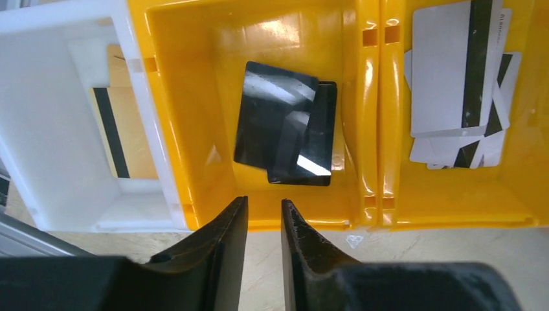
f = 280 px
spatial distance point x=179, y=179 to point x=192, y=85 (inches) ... 2.4
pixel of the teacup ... Teacup not found.
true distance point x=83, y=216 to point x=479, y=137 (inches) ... 12.8
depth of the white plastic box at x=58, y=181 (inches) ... 8.3
